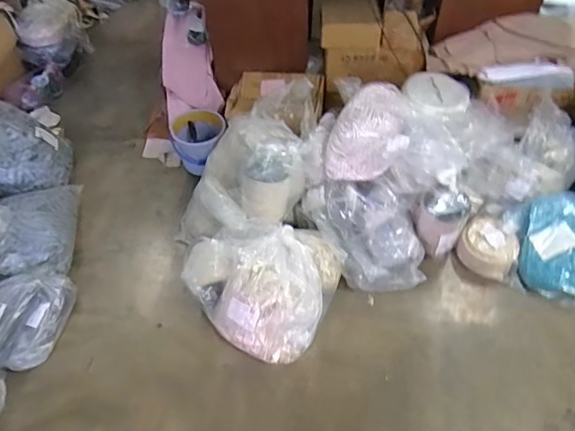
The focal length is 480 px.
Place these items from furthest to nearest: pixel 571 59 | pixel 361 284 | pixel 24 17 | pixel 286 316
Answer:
pixel 24 17 → pixel 571 59 → pixel 361 284 → pixel 286 316

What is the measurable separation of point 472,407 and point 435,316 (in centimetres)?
28.1

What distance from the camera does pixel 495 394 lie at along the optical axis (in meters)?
1.346

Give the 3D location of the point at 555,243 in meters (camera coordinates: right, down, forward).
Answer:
(0.851, 0.089, 1.524)

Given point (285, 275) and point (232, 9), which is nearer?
point (285, 275)

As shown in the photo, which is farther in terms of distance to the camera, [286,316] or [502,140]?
[502,140]

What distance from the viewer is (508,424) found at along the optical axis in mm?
1298

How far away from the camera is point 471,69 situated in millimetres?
1771

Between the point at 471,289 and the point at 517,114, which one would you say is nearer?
the point at 471,289

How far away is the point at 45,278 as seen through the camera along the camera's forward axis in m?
1.498

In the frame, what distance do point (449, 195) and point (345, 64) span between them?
0.669 metres

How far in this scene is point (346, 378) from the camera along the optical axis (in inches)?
53.92

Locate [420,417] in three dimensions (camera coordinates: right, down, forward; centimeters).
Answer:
(35.9, 54.9, 130.2)

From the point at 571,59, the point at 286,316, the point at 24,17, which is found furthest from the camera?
the point at 24,17

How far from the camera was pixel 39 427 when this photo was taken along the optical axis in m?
1.320

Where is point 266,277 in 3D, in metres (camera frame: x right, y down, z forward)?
(-0.059, 0.176, 1.364)

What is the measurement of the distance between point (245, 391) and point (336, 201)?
64.1 cm

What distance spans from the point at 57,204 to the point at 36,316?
0.414m

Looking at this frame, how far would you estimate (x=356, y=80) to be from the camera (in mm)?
1727

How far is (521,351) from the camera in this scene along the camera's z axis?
1.422 metres

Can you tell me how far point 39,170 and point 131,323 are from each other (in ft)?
2.204

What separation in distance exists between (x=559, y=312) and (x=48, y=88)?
2.198 metres

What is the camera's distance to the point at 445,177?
60.52 inches
